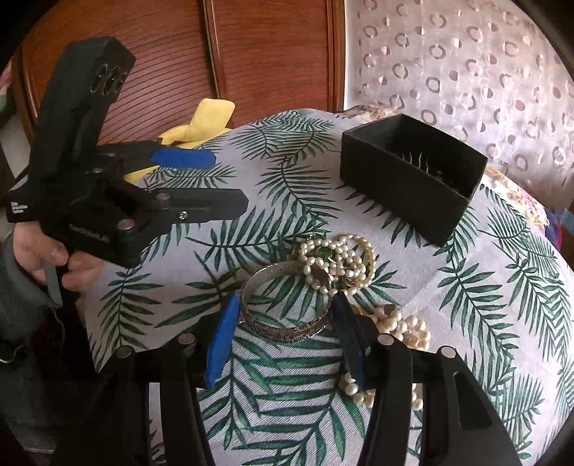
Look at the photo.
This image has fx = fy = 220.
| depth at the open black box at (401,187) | 16.2 centimetres |
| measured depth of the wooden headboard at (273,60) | 74.6 centimetres |
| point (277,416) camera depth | 9.7 centimetres |
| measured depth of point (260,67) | 73.6 centimetres |
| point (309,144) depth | 28.5 centimetres |
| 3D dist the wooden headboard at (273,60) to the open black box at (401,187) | 98.1 centimetres |
